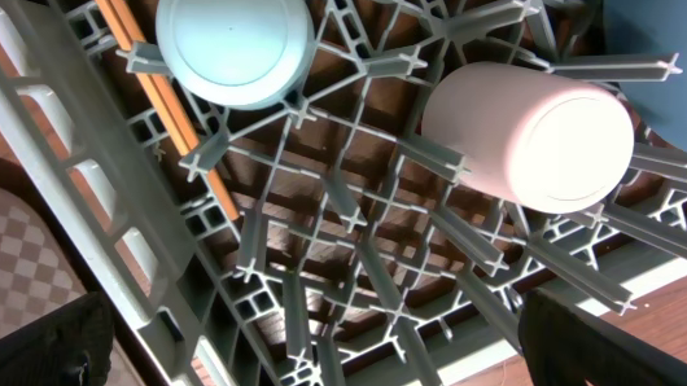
Side to side, the width of the whitish cup at column 530, row 136 is about 60 mm.
The distance from the camera to the dark-blue plate comes out to 192 mm.
At its longest, the whitish cup at column 530, row 136 measures roughly 100 mm.
